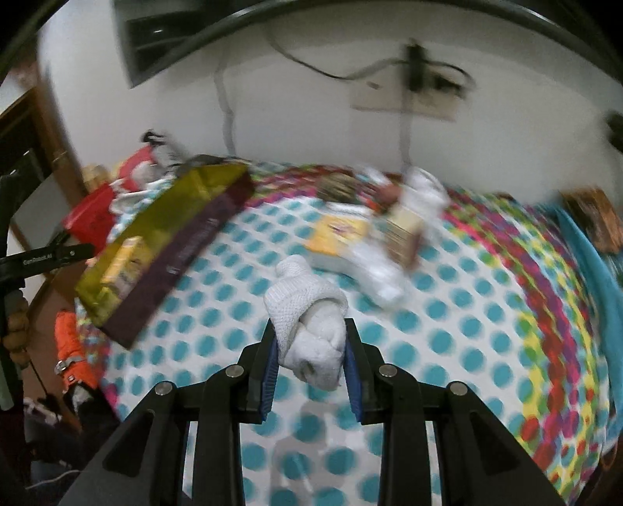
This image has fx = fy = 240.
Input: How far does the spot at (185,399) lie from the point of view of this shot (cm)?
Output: Around 6.4 centimeters.
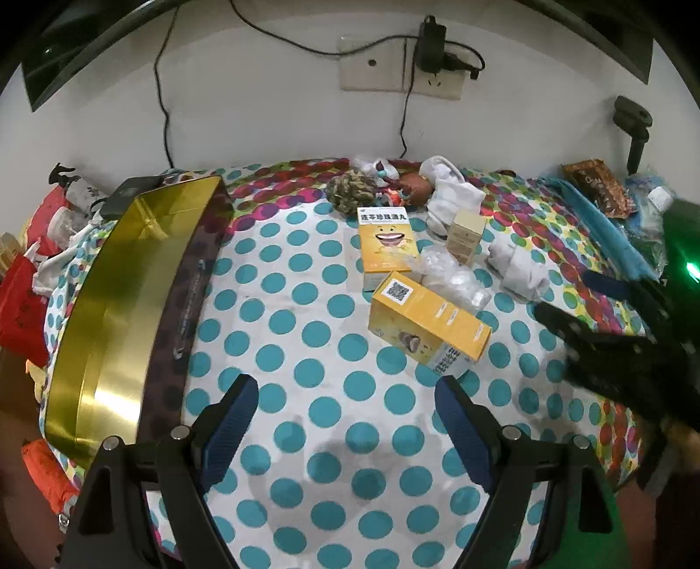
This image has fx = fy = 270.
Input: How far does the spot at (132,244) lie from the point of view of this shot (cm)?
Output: Around 27.8 centimeters.
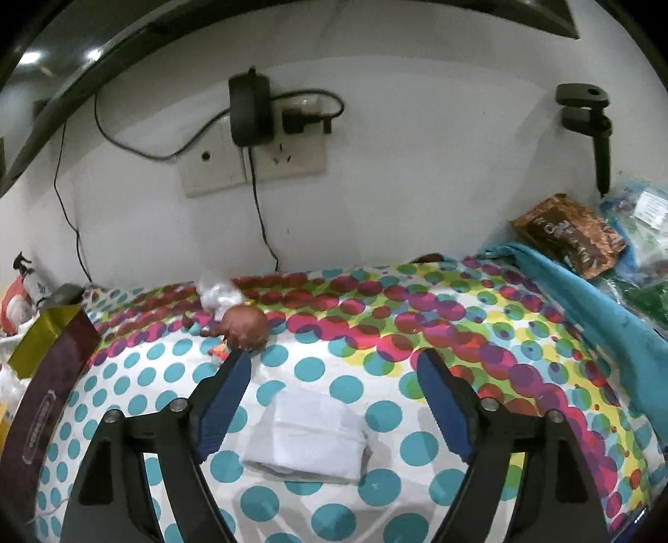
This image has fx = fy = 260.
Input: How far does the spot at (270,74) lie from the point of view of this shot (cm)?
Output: Around 18.9 centimeters.
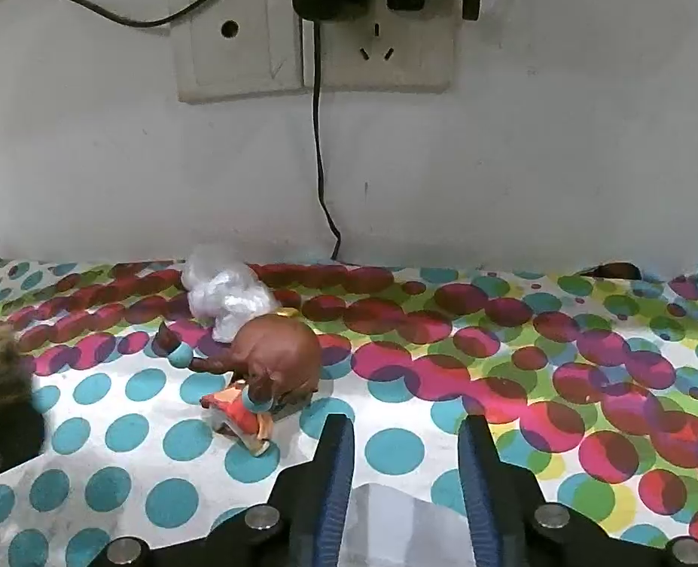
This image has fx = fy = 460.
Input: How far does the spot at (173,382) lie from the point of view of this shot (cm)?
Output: Around 22.5 centimeters.
